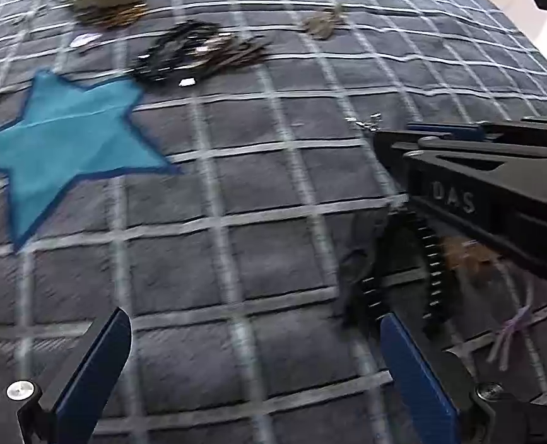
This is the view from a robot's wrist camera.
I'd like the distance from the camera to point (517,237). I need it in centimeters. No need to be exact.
About 8 centimeters
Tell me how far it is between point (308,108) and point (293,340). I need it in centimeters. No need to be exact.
About 13 centimeters
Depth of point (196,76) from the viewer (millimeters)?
About 216 millimeters
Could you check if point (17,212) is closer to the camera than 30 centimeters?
Yes
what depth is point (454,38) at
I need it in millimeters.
About 293 millimeters
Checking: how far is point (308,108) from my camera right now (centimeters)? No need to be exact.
About 21 centimeters
